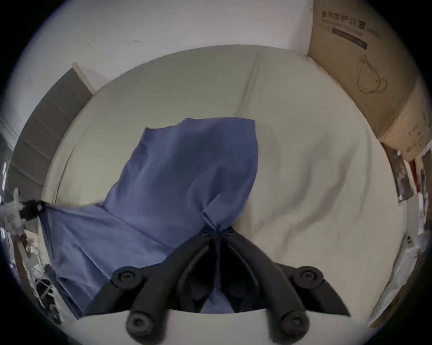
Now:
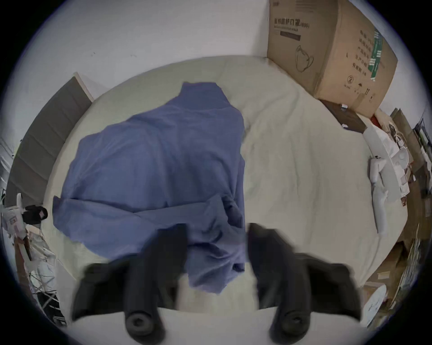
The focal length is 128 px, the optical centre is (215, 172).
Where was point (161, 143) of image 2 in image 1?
[137, 236]
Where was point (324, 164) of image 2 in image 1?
out of view
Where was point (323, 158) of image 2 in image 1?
out of view
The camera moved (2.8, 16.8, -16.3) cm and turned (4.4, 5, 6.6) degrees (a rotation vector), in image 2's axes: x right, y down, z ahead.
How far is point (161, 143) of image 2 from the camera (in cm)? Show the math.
Same point in image 1: (137, 236)
Lens distortion: too large to triangulate
Depth ~ 27.4 cm
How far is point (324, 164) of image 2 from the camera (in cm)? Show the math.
Same point in image 1: out of view, so can't triangulate
Depth ~ 21.2 cm
